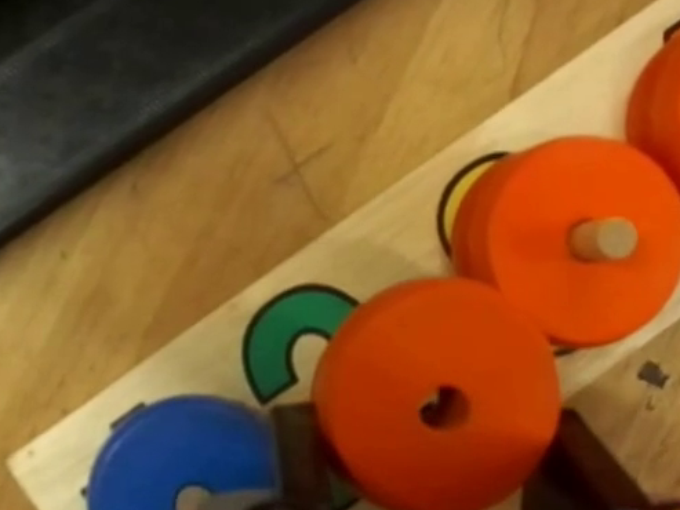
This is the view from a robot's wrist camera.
What is the direct line distance between the wooden platform at pixel (199, 364) and pixel (436, 288)?
About 0.057 metres apart.

Tell me the distance between the camera and pixel (90, 145).
I'd estimate 0.181 metres.

In terms of distance from the camera, does the blue disc at pixel (171, 447) exceed pixel (337, 120)? Yes or no?
No.

